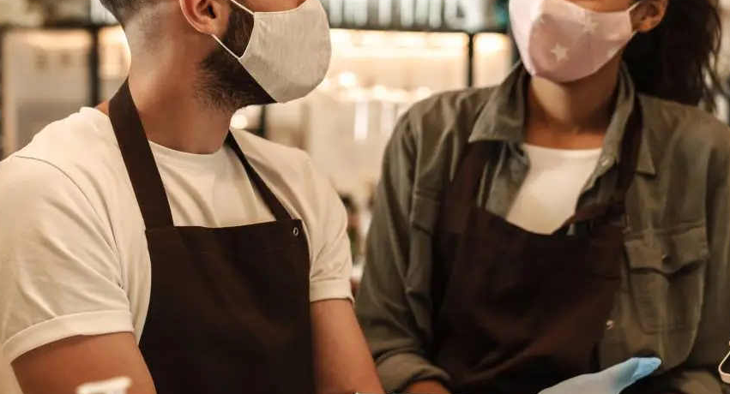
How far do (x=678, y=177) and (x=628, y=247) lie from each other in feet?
0.52

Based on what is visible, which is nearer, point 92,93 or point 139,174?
point 139,174

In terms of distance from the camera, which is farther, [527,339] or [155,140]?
[527,339]

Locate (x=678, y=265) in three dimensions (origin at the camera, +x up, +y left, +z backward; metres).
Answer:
(-0.11, -0.51, -2.35)

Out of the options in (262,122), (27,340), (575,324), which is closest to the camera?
(27,340)

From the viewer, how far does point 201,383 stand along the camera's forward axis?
187 cm

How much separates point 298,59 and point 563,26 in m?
0.61

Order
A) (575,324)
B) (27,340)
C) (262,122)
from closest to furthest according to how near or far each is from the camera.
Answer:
(27,340) → (575,324) → (262,122)

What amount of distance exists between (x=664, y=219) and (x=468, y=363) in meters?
0.40

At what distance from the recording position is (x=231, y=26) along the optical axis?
1912 mm

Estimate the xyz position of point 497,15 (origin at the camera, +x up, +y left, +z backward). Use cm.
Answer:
(48, -35, -379)

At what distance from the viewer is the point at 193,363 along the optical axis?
73.5 inches

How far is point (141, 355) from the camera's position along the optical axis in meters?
1.77

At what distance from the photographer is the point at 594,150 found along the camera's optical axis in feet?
7.86

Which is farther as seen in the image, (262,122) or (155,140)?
(262,122)

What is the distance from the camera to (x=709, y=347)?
2.37 meters

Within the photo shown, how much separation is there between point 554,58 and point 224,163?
67 cm

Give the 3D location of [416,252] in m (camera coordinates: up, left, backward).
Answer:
(-0.09, -0.09, -2.38)

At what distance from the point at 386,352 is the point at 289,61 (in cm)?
59

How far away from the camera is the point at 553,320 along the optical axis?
2304 mm

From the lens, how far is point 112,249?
179cm

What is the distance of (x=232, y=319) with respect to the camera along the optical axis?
1900mm

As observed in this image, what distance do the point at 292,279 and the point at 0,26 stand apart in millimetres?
3229
